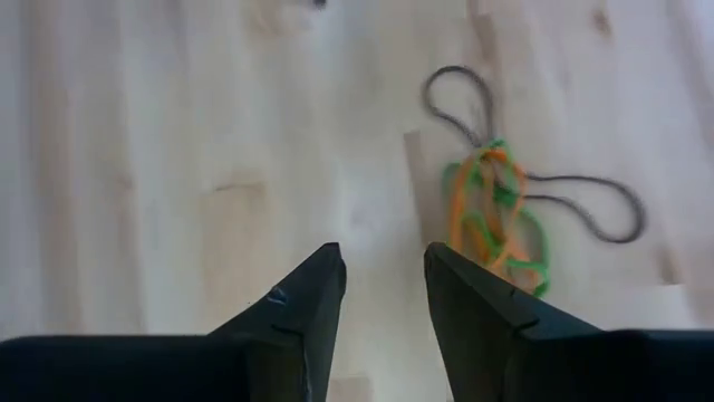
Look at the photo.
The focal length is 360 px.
The spot at pixel [703, 277] — depth in inches? Format: JSON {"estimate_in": 7.5}
What distance is the spot at pixel [305, 22] from the camera at in inches? Format: JSON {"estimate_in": 9.3}
Estimate the true distance between the spot at pixel [213, 173] and the spot at pixel [117, 218]. [inches] Format: JSON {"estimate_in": 2.8}
